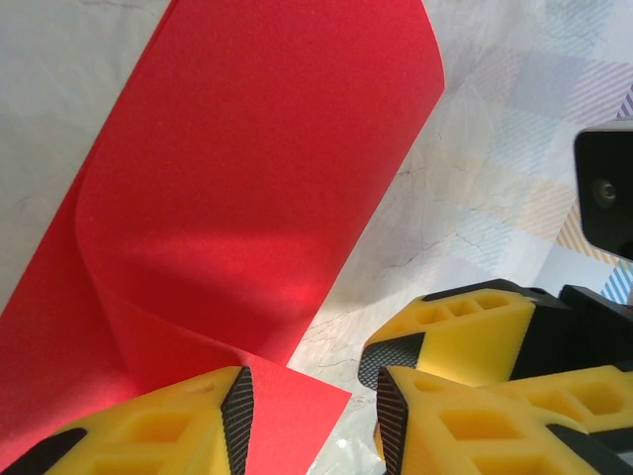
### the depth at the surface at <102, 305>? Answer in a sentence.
The camera is separated from the surface at <102, 305> by 0.081 m.

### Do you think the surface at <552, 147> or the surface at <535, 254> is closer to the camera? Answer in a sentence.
Between the surface at <552, 147> and the surface at <535, 254>, the one closer to the camera is the surface at <552, 147>.

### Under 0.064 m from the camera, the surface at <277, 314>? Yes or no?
No

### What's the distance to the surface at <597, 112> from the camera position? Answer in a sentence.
From where the picture was taken, the surface at <597, 112> is about 0.381 m away.

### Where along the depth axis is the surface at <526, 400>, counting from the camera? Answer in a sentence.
The surface at <526, 400> is at a depth of 0.096 m.

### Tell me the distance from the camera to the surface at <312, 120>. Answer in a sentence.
The surface at <312, 120> sits 0.103 m from the camera.

